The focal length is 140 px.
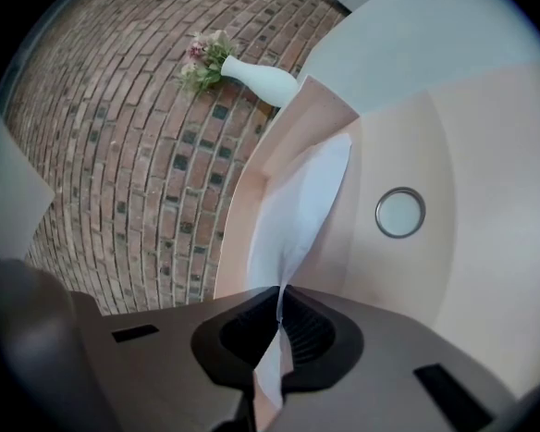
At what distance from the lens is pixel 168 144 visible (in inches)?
14.56

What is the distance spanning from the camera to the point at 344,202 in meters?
0.130

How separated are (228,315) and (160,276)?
61.1 centimetres

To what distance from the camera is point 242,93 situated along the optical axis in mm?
389

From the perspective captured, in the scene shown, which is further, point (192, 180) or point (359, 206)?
point (192, 180)

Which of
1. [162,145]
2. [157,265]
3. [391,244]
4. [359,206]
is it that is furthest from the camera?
[157,265]

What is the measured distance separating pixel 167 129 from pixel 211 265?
497mm

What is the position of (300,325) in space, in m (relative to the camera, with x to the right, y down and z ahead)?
(0.020, 0.073, 0.079)

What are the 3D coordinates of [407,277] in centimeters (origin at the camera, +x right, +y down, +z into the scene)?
(9.1, 4.1, 6.5)

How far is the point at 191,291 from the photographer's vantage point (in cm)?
52.3

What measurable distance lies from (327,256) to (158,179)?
51.5 cm

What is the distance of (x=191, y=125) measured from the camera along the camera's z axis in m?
0.376

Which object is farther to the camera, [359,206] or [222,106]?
[222,106]

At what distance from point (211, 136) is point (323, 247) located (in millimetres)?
462

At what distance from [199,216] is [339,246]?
0.457 metres

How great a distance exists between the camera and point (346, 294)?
4.28 inches

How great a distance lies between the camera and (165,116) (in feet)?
1.113

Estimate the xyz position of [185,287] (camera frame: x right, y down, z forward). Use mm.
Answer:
(-358, 295, 510)

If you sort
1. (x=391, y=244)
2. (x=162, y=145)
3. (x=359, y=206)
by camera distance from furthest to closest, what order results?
1. (x=162, y=145)
2. (x=359, y=206)
3. (x=391, y=244)

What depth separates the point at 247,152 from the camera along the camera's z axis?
1.482ft

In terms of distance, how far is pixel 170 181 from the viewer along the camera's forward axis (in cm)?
40.2

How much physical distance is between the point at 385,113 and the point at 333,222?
137 millimetres

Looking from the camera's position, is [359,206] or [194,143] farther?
[194,143]
